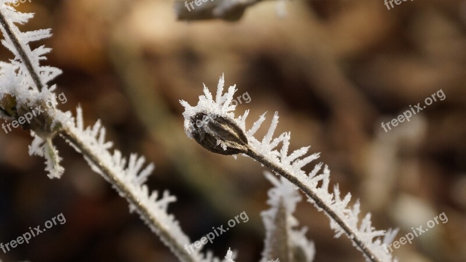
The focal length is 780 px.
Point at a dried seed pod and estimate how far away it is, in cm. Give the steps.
Pixel: (218, 134)
Endpoints: (191, 121), (247, 147)
Size in pixels = √((247 - 191)² + (147 - 121)²) = 62 px
Physical size ≈ 1.3 cm
Distance from the camera = focal length × physical size / size in pixels = 780 × 1.3 / 62 = 16.4 cm
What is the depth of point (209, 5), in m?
0.20
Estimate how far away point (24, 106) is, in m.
0.17
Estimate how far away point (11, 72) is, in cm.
16.8
